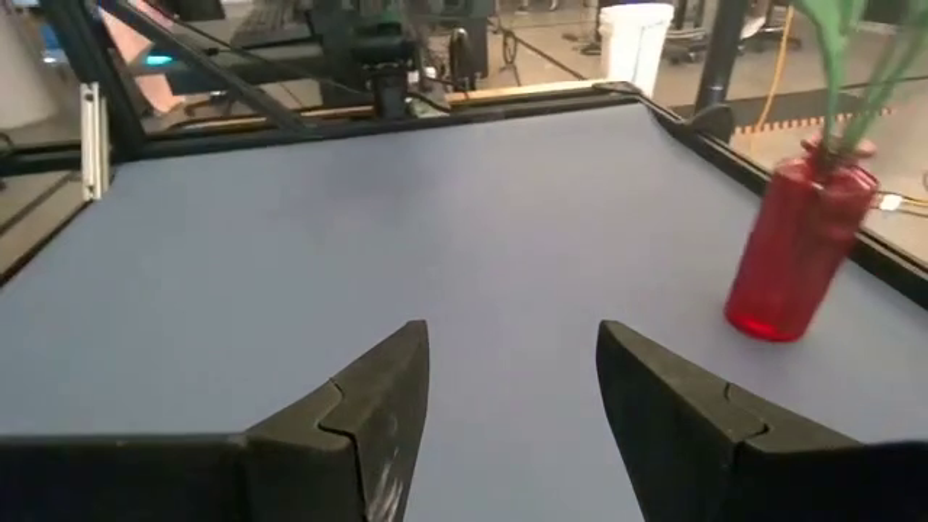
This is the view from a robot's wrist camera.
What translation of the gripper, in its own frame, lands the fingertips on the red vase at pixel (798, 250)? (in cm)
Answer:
18.4 cm to the right; 3.4 cm down; 16.6 cm forward
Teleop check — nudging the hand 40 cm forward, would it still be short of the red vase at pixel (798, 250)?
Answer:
no
